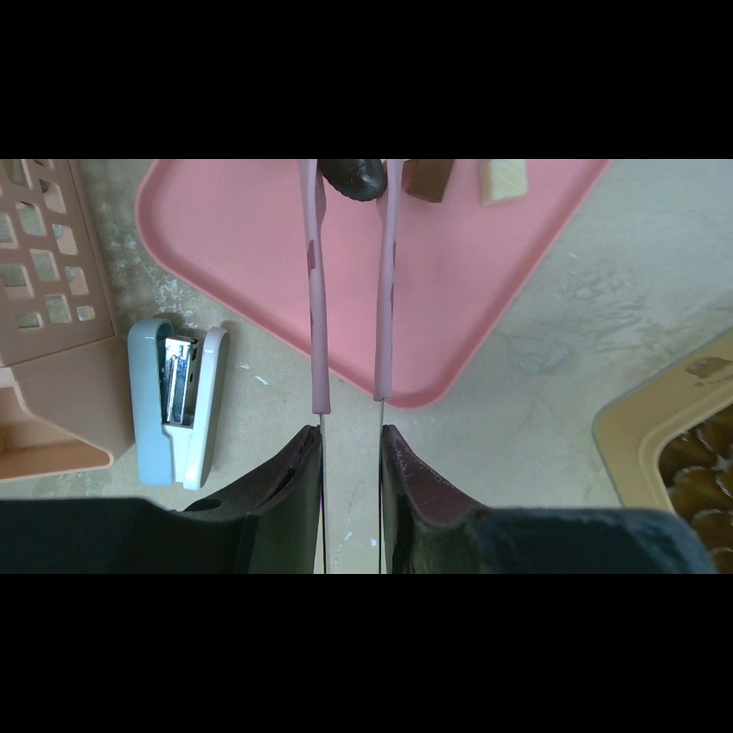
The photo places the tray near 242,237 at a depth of twenty-two centimetres.
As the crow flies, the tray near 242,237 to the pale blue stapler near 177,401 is eleven centimetres.
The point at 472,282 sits twenty-five centimetres from the camera.
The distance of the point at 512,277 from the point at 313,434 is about nineteen centimetres.
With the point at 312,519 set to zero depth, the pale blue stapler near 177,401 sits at eleven centimetres.
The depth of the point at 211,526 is four centimetres.
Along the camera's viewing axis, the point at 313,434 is thirteen centimetres out.
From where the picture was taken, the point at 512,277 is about twenty-five centimetres away.
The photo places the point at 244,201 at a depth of twenty-two centimetres.
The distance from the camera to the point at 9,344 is fifteen centimetres.
